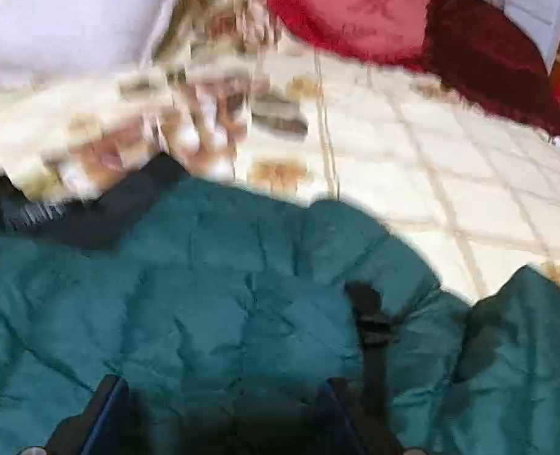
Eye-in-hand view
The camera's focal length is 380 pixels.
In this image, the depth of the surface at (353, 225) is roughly 20.8 centimetres.
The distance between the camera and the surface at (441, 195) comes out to 32.5 centimetres.
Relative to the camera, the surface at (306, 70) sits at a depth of 66.1 centimetres.
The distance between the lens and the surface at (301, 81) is 50.0 centimetres.
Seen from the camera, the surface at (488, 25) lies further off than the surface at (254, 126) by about 38.9 centimetres.
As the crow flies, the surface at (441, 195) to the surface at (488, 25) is 78.7 centimetres.
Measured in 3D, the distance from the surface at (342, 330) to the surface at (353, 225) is 7.6 centimetres.
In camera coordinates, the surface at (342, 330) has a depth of 14.7 centimetres.
